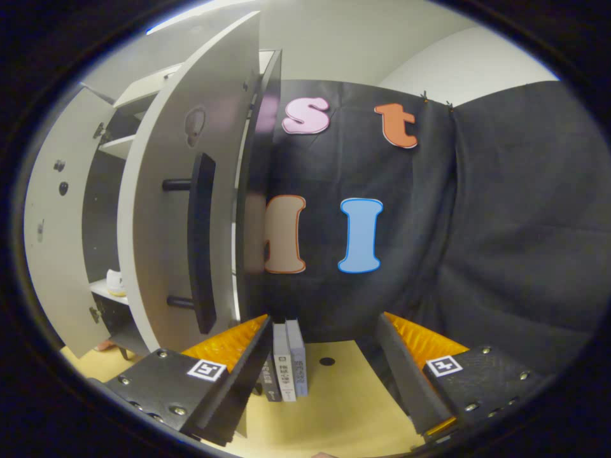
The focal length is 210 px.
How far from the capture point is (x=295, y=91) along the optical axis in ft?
2.44

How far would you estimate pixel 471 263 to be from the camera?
0.58 meters

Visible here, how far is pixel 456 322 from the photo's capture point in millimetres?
576

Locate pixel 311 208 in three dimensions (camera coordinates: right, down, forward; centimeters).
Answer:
(2.2, -8.6, 74.4)

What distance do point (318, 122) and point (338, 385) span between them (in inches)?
43.41

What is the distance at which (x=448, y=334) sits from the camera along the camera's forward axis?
0.59m

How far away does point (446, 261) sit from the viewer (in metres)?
0.70

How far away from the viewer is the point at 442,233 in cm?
72.2

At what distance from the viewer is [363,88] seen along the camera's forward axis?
0.73m

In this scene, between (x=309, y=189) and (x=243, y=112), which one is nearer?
(x=243, y=112)

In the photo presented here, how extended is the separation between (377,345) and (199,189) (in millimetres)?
1003

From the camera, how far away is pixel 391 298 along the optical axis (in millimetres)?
755

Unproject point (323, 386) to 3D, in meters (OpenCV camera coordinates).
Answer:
(0.041, 0.563, 0.456)

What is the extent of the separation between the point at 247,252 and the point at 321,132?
0.63 m

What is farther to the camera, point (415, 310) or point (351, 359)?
point (415, 310)

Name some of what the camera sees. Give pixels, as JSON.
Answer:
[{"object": "counter", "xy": [341, 406]}]

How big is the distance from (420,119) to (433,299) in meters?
0.96

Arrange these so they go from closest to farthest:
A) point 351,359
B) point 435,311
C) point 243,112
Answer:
point 243,112
point 351,359
point 435,311
